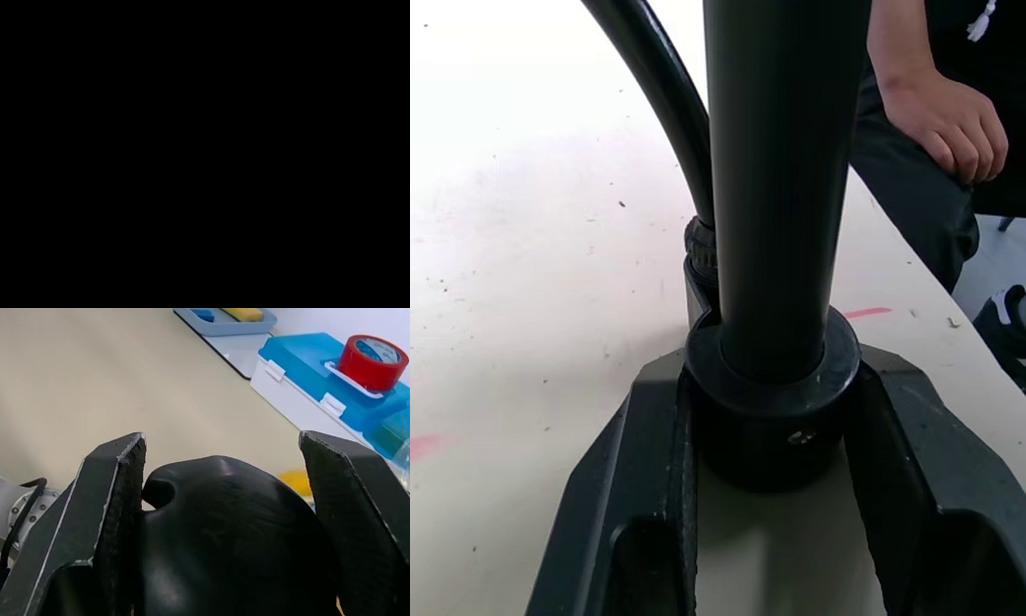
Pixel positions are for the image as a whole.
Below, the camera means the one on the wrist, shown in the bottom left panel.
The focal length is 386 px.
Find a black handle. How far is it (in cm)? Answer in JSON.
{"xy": [231, 552], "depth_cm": 6.9}
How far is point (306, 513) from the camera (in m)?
0.082
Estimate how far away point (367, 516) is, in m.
0.065
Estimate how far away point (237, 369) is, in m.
0.783
